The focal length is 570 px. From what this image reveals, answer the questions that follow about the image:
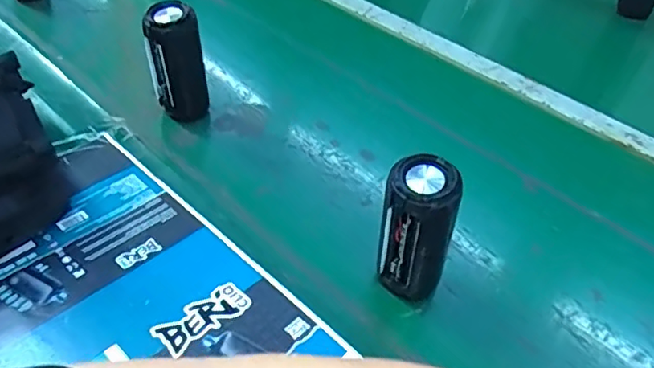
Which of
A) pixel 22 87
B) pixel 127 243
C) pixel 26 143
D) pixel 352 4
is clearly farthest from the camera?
pixel 352 4

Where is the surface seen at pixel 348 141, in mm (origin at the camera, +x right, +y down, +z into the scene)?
(28, -55, 737)

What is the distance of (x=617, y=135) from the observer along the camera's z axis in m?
0.766

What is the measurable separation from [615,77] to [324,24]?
609mm

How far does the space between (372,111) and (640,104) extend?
69.5cm

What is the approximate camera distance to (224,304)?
524 millimetres

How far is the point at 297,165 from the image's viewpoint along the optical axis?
690 millimetres

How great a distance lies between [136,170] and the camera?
64.7cm

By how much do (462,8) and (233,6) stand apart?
0.634 meters

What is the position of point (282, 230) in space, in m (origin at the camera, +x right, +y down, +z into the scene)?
(-0.048, 0.050, 0.613)

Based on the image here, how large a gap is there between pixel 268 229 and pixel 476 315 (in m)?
0.230

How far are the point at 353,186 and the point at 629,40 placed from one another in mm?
751

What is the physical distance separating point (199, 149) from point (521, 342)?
1.415ft

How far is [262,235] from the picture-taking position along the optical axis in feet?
1.956

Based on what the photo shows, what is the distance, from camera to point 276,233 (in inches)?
23.88

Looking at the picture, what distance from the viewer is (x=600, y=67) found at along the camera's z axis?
1.153m

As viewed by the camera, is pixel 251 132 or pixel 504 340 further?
pixel 251 132

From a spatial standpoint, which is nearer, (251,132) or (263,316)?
(263,316)

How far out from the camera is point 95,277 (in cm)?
53.9

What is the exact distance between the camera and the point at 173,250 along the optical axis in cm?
57.4

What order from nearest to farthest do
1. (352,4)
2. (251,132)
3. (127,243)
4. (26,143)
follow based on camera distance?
(26,143), (127,243), (251,132), (352,4)

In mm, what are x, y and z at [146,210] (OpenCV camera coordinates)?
(-190, 28, 597)

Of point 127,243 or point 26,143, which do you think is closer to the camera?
point 26,143
